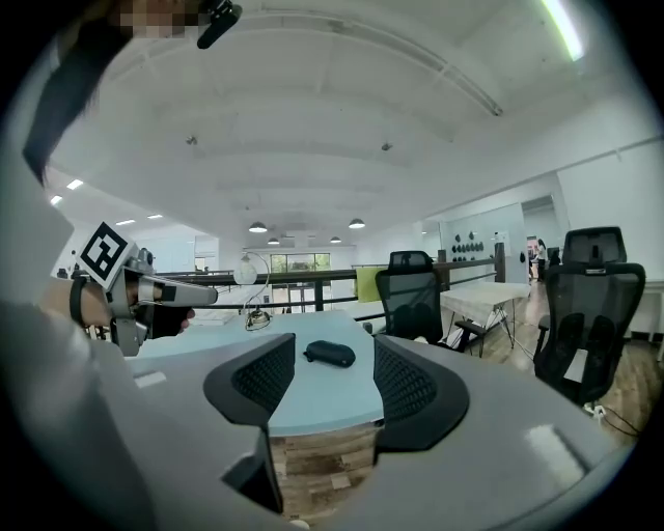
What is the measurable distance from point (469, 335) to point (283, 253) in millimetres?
7182

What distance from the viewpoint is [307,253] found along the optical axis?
731.4 centimetres

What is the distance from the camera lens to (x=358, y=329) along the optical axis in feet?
2.308

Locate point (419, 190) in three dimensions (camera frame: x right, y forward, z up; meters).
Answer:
(2.234, 3.510, 1.748)

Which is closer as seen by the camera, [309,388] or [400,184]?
[309,388]

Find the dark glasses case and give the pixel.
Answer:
(330, 355)

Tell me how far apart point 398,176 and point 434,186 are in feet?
4.010

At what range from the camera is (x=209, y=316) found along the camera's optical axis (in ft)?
2.396

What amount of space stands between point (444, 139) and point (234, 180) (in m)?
5.157

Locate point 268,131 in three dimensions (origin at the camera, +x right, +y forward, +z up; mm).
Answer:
(-1224, 2399, 2455)

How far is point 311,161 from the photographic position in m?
3.375

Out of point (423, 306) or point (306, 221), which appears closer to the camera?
point (423, 306)

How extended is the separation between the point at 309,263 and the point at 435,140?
20.916 feet

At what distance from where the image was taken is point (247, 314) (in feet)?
2.680

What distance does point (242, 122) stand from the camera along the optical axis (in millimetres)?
2059

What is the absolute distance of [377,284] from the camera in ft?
3.635

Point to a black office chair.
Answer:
(410, 295)

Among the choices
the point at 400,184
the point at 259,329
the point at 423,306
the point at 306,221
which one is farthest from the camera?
the point at 306,221

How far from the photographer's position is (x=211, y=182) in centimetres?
333.3
